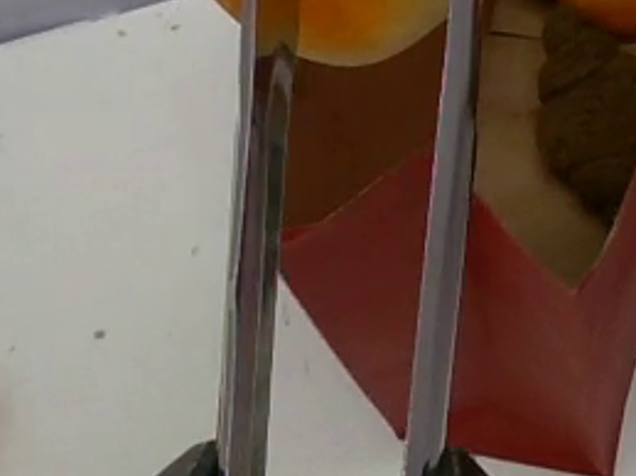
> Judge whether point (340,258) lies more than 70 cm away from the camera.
no
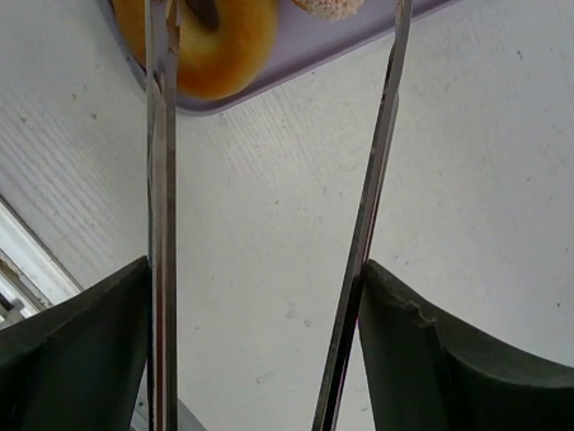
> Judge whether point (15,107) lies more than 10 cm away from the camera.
yes
